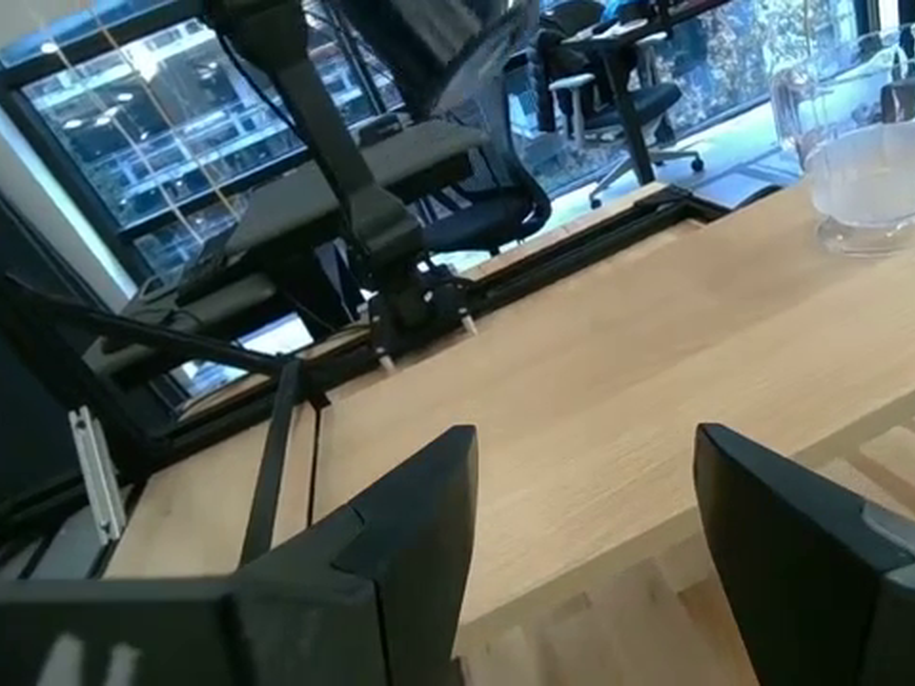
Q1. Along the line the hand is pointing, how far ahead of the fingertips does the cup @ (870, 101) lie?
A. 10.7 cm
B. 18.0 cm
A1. B

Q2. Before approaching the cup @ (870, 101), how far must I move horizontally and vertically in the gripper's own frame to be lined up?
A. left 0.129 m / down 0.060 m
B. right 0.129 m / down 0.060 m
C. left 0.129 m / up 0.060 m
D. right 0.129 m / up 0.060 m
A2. D

